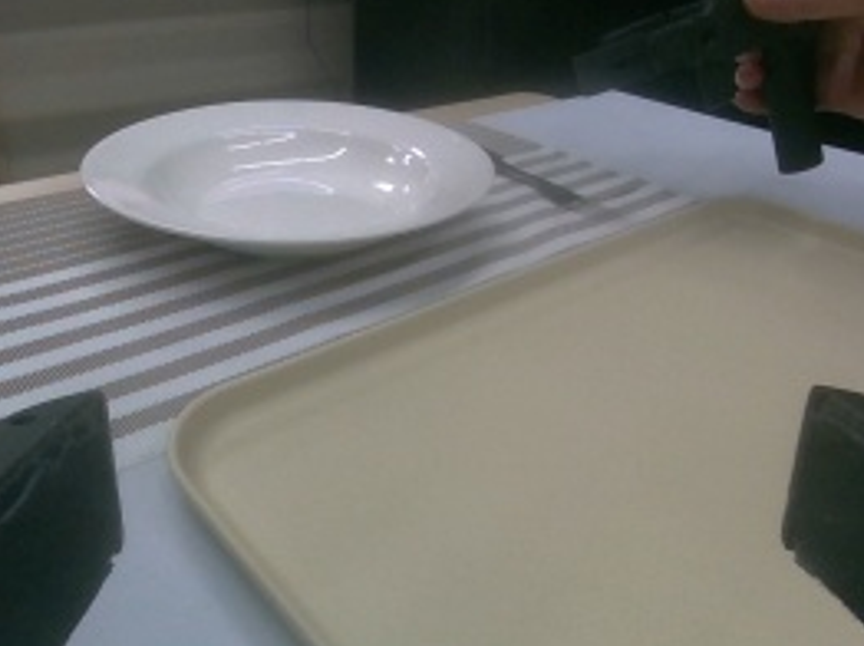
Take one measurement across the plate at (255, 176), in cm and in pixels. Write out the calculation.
Physical span ~ 20.4 cm
Edge pixels: (84, 177), (493, 177)
Span in the image = 493 - 84 = 409 px
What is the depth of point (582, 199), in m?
0.441
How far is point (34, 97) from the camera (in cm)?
136.1
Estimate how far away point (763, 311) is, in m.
0.326
